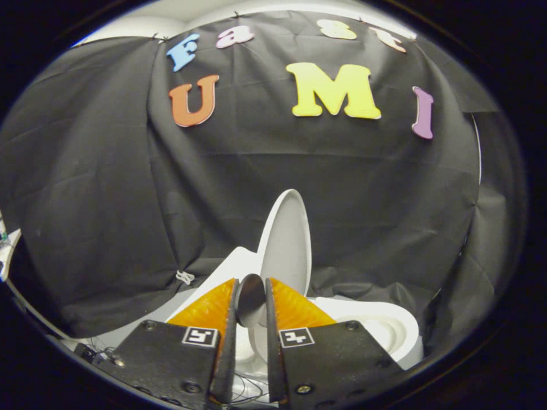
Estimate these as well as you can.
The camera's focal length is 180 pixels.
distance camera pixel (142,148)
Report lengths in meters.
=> That's 1.012 meters.
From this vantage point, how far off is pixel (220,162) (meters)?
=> 0.999 meters or so.
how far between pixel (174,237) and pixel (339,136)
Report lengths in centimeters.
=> Around 141.7 centimeters, point to point.
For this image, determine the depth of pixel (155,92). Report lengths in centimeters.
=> 86.5 centimeters or so.
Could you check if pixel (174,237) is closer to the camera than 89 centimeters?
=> No.
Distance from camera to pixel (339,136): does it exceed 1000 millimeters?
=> No.
